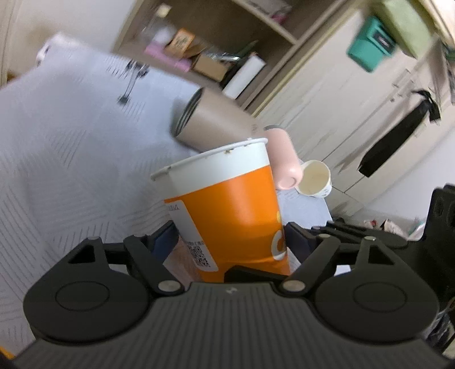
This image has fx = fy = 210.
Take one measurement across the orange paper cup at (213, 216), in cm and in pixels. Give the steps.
True size ≈ 6.9 cm
Opposite edges: (175, 224), (278, 205)
Size in the image = √((278 − 175)² + (224 − 205)²) = 105 px
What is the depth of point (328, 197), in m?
1.12
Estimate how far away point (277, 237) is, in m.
0.14
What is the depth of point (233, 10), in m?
0.67
